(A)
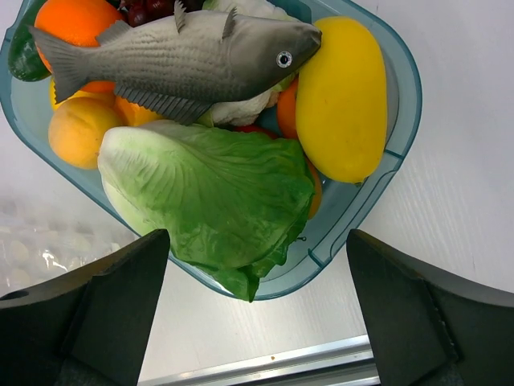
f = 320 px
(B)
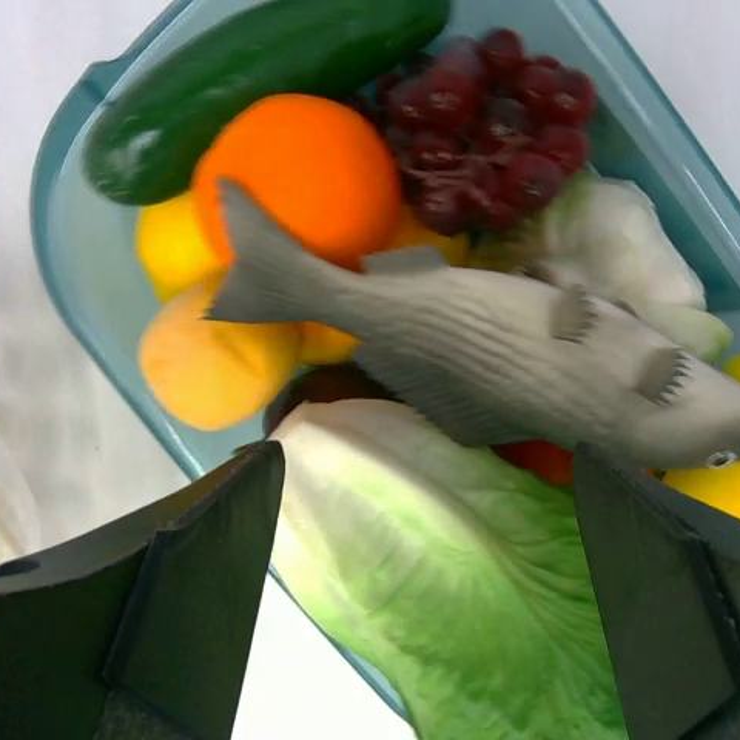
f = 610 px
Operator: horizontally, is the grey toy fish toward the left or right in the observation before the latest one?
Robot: left
